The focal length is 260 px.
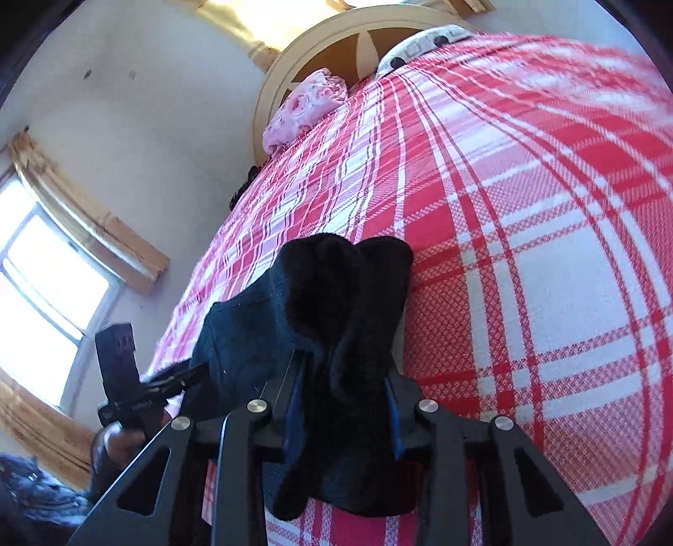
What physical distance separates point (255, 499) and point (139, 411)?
0.781 ft

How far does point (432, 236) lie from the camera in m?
0.135

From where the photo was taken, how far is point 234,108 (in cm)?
146.0

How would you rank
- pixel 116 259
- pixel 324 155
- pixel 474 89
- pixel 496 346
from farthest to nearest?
1. pixel 116 259
2. pixel 324 155
3. pixel 474 89
4. pixel 496 346

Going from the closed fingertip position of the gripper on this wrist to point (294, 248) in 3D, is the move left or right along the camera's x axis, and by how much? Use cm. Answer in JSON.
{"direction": "left", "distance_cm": 2.0}

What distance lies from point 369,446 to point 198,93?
2.267 m

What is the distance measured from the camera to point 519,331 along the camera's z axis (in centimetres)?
7.8

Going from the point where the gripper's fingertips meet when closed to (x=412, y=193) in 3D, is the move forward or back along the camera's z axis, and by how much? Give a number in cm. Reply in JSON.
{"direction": "forward", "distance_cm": 5.1}

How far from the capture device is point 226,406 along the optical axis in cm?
19.8

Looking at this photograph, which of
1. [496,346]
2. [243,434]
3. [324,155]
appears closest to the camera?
[243,434]

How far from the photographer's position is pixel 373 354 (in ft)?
0.317

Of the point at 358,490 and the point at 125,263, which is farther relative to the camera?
the point at 125,263

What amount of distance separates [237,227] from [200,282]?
0.182 meters

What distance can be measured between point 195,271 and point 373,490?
917 millimetres

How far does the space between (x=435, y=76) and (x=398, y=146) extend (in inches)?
16.21

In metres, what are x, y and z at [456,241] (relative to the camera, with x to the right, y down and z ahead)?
(0.060, -0.024, 0.120)

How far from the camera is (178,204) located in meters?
1.645

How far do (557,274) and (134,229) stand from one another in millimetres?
1976

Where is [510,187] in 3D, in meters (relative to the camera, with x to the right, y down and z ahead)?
(0.094, -0.056, 0.111)

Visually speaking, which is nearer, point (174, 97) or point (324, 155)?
point (324, 155)

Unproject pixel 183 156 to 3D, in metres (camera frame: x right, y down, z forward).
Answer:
(-1.369, -1.171, 1.765)

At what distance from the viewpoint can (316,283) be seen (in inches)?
4.26

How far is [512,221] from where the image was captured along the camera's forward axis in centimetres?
10.0

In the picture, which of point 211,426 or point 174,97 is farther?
point 174,97

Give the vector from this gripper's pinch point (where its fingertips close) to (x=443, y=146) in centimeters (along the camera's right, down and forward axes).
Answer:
(10.0, -17.5, 7.8)

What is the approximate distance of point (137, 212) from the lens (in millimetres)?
1367

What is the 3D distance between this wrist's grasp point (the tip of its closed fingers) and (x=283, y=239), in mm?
280
